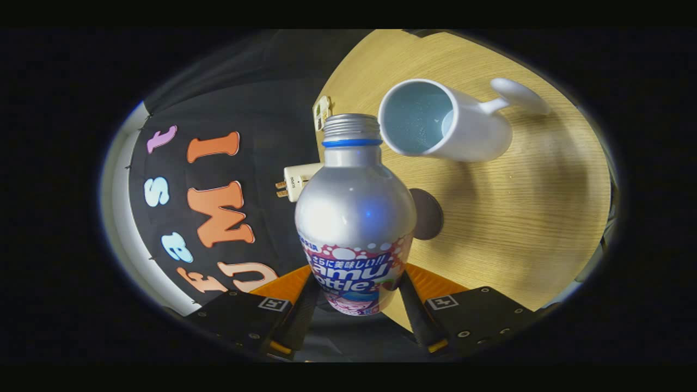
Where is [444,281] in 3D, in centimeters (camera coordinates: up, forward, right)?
(-6.1, 9.8, 6.3)

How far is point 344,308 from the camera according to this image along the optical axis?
11.5 centimetres

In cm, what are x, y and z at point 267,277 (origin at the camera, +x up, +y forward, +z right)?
(-37.4, 65.8, -37.4)

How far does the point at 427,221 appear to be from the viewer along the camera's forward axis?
218 millimetres

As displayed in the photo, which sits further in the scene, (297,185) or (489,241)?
(297,185)

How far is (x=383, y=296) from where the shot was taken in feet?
0.364

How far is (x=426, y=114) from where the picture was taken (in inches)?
5.49

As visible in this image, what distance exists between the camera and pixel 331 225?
0.083m

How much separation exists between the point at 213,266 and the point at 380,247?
0.806m

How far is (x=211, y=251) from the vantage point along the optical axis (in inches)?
20.89

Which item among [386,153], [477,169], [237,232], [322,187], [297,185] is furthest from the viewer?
[237,232]

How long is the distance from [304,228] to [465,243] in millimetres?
177

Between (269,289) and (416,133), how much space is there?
0.185 metres

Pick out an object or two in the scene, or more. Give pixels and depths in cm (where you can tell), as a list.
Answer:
- bottle (353, 218): 8.1 cm
- counter (523, 218)
- cup (435, 120): 14.5 cm
- coaster (427, 215): 21.4 cm

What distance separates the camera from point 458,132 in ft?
0.286

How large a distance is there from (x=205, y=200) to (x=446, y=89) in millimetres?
740

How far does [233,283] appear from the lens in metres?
0.588

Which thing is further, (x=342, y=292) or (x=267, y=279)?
(x=267, y=279)
